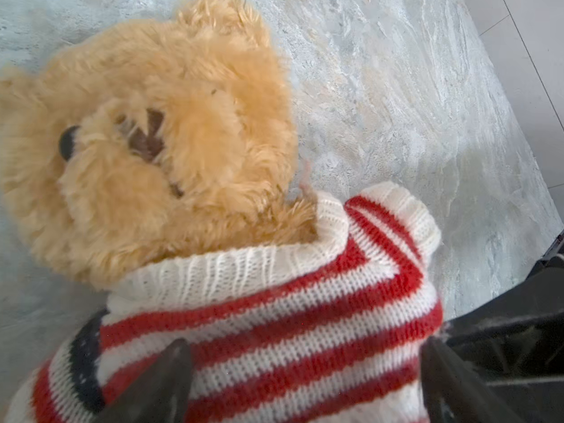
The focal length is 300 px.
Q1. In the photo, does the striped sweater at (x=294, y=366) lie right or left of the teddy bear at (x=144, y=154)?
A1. Right

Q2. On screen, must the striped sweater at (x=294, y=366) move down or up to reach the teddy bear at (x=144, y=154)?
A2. Up

